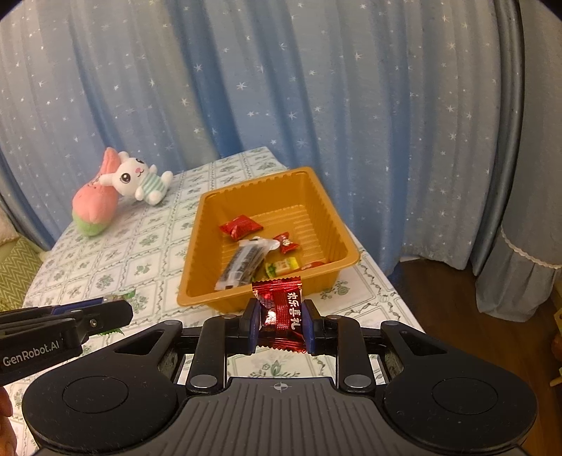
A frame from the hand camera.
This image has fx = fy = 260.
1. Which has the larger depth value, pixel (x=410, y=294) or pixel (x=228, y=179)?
pixel (x=410, y=294)
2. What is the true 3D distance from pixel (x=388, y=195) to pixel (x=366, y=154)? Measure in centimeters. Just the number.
17.7
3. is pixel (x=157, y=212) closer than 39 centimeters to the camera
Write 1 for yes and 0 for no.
0
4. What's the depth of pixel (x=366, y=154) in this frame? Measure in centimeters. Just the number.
84.0
